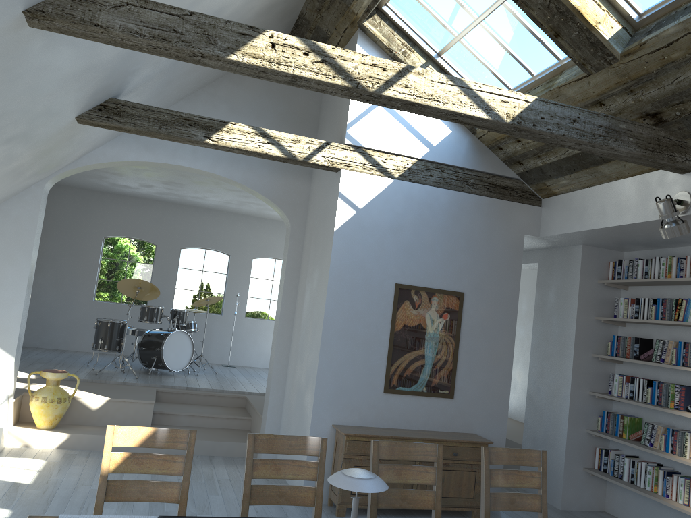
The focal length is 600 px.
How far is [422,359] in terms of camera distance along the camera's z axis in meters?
5.79

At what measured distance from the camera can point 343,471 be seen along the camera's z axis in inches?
96.2

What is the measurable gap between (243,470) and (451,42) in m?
4.74

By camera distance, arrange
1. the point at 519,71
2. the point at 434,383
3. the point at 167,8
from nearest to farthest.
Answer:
the point at 167,8
the point at 519,71
the point at 434,383

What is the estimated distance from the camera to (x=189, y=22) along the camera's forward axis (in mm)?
3382

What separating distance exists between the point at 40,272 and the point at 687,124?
10.2 metres

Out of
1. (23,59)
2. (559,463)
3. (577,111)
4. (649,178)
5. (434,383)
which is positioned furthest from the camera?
(559,463)

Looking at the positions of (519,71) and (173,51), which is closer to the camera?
(173,51)

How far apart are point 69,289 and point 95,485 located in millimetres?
6440

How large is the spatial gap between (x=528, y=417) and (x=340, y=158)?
147 inches

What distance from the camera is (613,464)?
6030 millimetres

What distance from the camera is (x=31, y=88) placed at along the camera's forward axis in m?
4.02

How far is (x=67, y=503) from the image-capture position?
15.4ft

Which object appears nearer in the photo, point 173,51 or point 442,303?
point 173,51

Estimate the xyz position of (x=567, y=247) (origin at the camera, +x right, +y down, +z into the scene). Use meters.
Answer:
(2.47, -0.13, 6.64)

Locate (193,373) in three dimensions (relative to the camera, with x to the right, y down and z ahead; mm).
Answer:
(-2446, 1839, 9619)

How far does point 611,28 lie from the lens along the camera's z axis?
409 centimetres

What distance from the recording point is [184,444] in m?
3.24

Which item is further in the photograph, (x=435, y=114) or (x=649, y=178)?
(x=649, y=178)

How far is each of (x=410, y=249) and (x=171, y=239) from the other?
681cm

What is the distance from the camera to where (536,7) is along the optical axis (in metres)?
4.23

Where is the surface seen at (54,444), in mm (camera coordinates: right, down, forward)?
(-3013, 1928, 6207)

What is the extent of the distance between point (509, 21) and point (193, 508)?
15.7 ft
